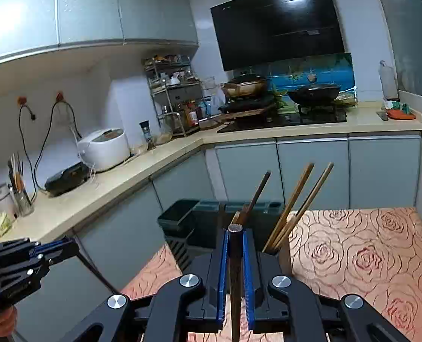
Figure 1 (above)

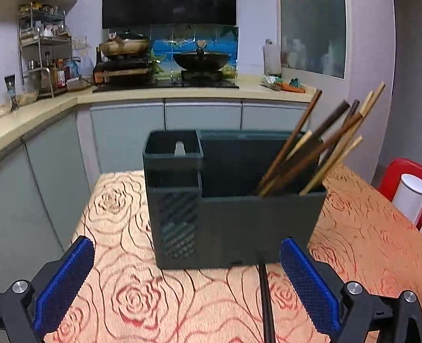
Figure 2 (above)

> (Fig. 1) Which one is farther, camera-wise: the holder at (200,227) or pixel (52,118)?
pixel (52,118)
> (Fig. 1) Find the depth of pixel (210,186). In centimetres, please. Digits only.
145.2
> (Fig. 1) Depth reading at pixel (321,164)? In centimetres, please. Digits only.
106.0
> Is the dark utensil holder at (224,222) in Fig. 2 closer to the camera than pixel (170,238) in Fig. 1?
Yep.
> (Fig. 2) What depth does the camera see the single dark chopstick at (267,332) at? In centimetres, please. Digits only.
20.3
